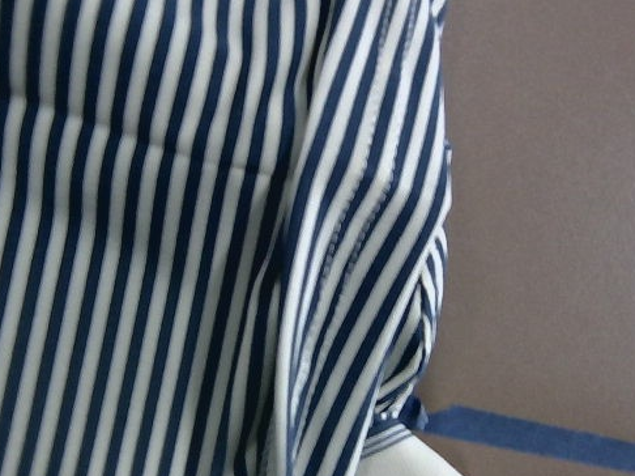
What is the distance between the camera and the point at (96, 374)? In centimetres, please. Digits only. 13.9
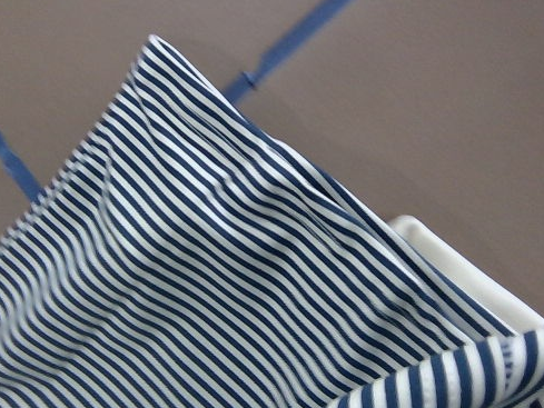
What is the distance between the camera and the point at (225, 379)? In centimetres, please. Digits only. 24.9
